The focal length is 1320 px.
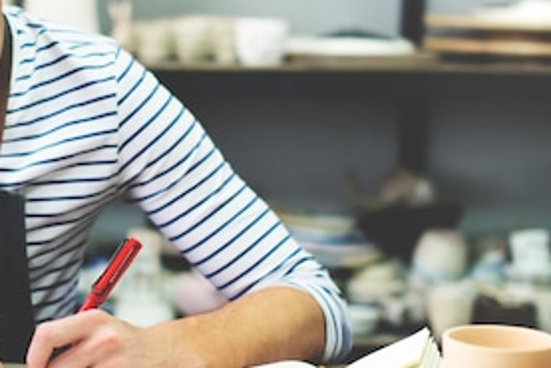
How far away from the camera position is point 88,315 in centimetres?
127

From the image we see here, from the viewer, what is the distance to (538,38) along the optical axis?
2.59 metres

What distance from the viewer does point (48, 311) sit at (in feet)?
5.77

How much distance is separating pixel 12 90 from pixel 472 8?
5.05 ft

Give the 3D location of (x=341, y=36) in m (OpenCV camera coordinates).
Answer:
(0.13, -0.29, 2.60)

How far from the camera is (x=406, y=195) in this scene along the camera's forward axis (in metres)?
2.82

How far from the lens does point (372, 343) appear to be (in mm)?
2528

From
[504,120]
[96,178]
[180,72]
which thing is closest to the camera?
[96,178]

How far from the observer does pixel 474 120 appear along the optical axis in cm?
301

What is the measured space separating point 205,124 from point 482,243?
644 mm

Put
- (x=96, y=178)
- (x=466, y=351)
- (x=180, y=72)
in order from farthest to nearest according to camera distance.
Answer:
1. (x=180, y=72)
2. (x=96, y=178)
3. (x=466, y=351)

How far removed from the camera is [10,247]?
1.62 metres

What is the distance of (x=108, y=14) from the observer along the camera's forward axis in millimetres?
2823

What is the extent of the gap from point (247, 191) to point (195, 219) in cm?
8

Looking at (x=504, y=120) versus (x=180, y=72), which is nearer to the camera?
(x=180, y=72)

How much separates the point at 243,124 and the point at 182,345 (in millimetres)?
1598

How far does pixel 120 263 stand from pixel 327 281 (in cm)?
35

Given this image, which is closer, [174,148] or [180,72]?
[174,148]

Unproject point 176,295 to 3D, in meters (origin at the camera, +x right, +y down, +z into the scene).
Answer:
(-0.19, 0.22, 2.56)

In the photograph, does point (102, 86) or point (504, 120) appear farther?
point (504, 120)

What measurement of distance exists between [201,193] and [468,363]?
25.9 inches

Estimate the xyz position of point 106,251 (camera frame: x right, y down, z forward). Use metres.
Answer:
(-0.34, 0.14, 2.67)

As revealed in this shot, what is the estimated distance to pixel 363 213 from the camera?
2.71 m
